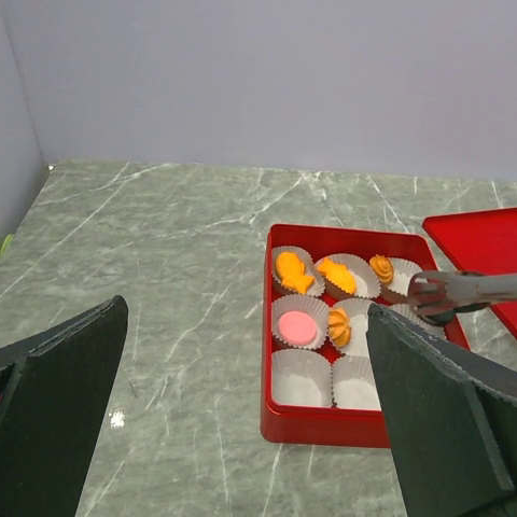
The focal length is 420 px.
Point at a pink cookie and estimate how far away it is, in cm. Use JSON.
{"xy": [298, 329], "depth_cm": 47.6}
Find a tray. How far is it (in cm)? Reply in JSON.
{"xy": [502, 241], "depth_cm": 63.9}
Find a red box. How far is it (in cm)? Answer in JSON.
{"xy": [289, 424], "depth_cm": 36.2}
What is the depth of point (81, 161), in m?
0.706
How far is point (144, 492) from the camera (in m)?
0.348
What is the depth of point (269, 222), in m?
0.627
